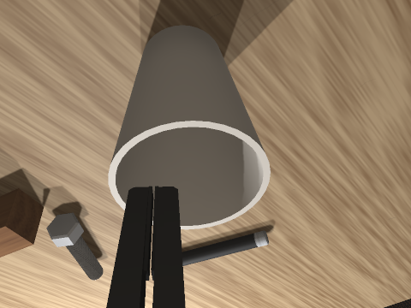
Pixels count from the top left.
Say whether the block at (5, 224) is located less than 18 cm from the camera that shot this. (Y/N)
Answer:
N
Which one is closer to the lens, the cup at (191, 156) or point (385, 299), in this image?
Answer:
the cup at (191, 156)
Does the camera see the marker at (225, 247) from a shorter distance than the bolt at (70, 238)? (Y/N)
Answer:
N
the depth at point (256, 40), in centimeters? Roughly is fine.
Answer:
approx. 23 cm
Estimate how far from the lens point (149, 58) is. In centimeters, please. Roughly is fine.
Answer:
approx. 20 cm
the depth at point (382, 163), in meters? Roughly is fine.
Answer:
approx. 0.32 m
